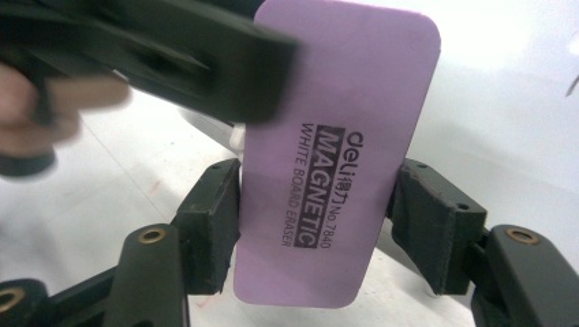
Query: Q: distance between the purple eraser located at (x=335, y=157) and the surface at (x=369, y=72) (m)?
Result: As the crow flies, the purple eraser located at (x=335, y=157) to the surface at (x=369, y=72) is 0.024m.
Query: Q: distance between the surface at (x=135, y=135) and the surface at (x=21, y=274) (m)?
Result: As the crow flies, the surface at (x=135, y=135) to the surface at (x=21, y=274) is 0.154m.
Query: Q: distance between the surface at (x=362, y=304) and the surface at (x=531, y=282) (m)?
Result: As the crow flies, the surface at (x=362, y=304) to the surface at (x=531, y=282) is 0.127m.
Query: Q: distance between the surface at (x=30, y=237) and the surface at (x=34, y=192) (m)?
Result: As the crow flies, the surface at (x=30, y=237) to the surface at (x=34, y=192) is 0.058m.
